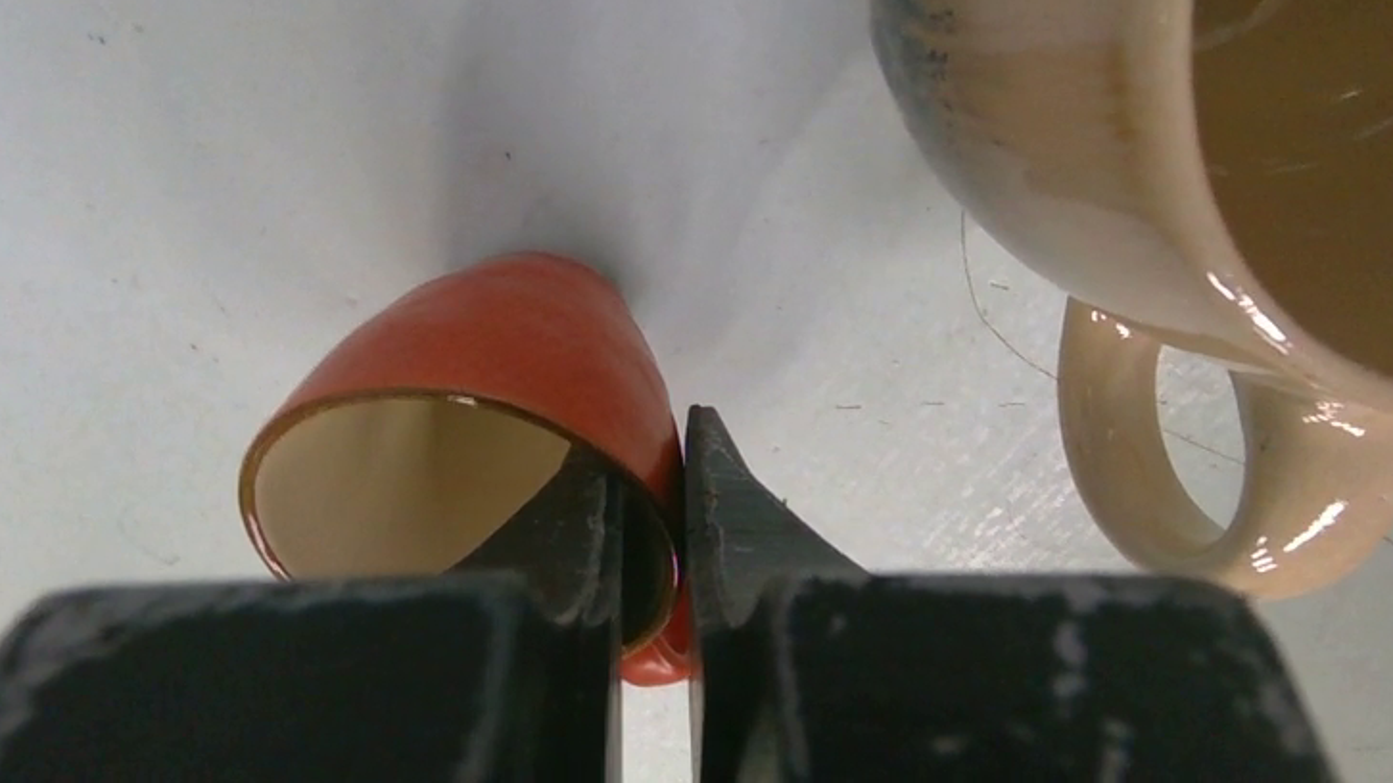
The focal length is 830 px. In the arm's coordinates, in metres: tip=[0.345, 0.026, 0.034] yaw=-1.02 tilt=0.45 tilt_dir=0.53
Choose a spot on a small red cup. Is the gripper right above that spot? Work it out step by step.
Small red cup: pixel (472, 342)
Spot straight below the gripper: (669, 423)
Error right in the picture ≈ -0.027 m
Error up in the picture ≈ 0.029 m
Picture right, in the arm's axes = (cos(yaw), sin(yaw)) = (cos(-1.02), sin(-1.02)) = (0.523, -0.852)
Picture up, in the arm's axes = (-sin(yaw), cos(yaw)) = (0.852, 0.523)
Move = error right * picture right + error up * picture up = -0.027 * (0.523, -0.852) + 0.029 * (0.852, 0.523) = (0.011, 0.038) m
Goal = tip + move = (0.345, 0.026) + (0.011, 0.038) = (0.356, 0.064) m
Length of the move = sqrt(0.011^2 + 0.038^2) = 0.040 m
Lined up (within 0.02 m)? 0.040 >= 0.02, so no
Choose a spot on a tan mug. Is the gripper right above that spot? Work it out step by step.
Tan mug: pixel (1088, 114)
Spot straight below the gripper: (669, 423)
Error right in the picture ≈ 0.033 m
Error up in the picture ≈ 0.067 m
Picture right, in the arm's axes = (cos(yaw), sin(yaw)) = (cos(-1.02), sin(-1.02)) = (0.523, -0.852)
Picture up, in the arm's axes = (-sin(yaw), cos(yaw)) = (0.852, 0.523)
Move = error right * picture right + error up * picture up = 0.033 * (0.523, -0.852) + 0.067 * (0.852, 0.523) = (0.074, 0.007) m
Goal = tip + move = (0.345, 0.026) + (0.074, 0.007) = (0.419, 0.033) m
Length of the move = sqrt(0.074^2 + 0.007^2) = 0.074 m
Lined up (within 0.02 m)? 0.074 >= 0.02, so no
